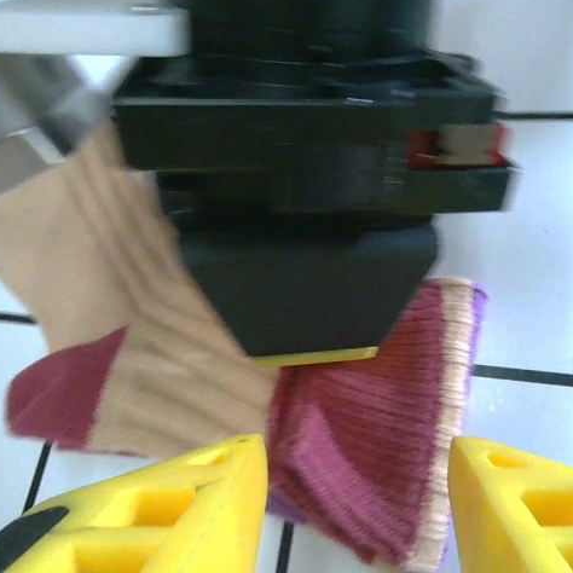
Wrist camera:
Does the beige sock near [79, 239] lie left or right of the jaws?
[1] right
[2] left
2

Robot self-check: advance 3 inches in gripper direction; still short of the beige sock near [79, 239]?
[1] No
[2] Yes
2

